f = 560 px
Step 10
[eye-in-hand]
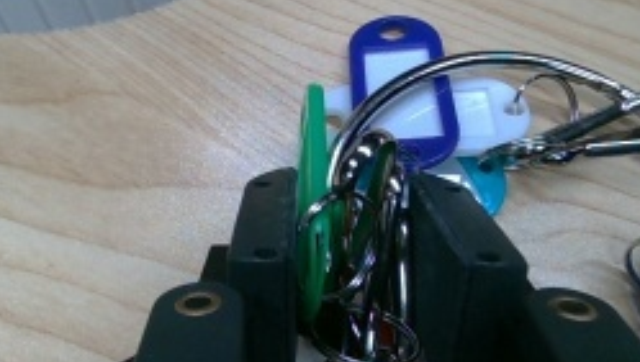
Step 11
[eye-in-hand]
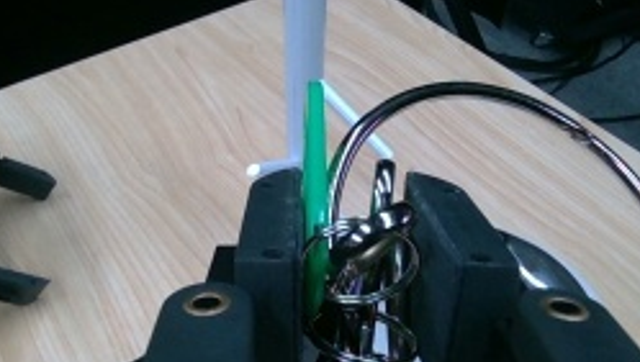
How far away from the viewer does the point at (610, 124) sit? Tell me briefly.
Estimated at 1462mm.
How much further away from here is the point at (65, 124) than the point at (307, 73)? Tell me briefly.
Roughly 198mm farther from the camera.
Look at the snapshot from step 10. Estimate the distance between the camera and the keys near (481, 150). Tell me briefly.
Somewhere near 116mm.
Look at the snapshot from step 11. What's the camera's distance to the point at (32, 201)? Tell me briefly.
The camera is 412mm from the point at (32, 201).
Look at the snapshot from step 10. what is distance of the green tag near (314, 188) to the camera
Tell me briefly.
It's about 95mm away.
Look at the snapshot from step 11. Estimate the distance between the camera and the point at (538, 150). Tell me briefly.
The point at (538, 150) sits about 452mm away.
